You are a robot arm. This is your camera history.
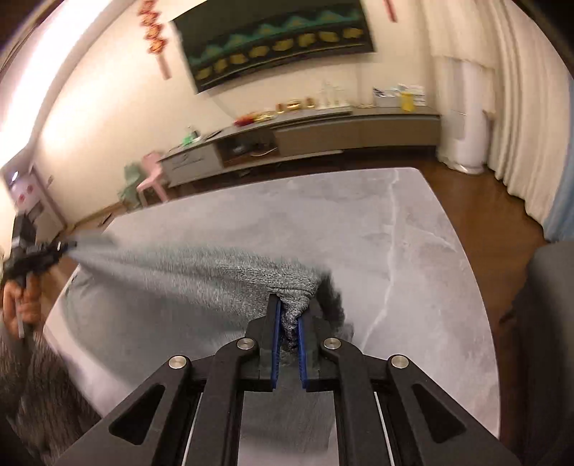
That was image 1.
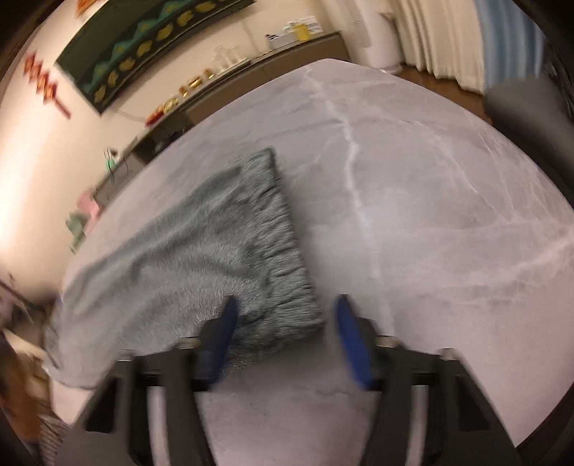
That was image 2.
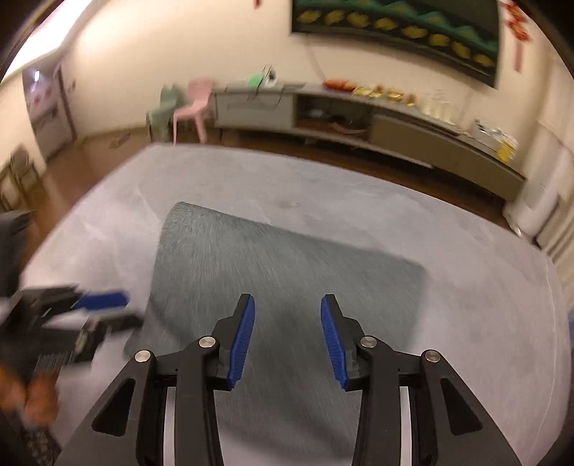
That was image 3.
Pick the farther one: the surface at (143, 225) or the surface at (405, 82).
surface at (405, 82)
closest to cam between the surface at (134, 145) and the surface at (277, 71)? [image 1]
surface at (277, 71)
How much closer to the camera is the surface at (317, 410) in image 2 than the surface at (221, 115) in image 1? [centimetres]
170
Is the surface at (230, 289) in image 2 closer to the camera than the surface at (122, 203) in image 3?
Yes.
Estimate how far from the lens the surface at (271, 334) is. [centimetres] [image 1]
9
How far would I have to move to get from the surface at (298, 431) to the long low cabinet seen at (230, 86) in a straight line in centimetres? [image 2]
168
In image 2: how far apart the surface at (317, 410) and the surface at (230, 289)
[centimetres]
9
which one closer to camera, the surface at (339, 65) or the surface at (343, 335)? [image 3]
surface at (343, 335)
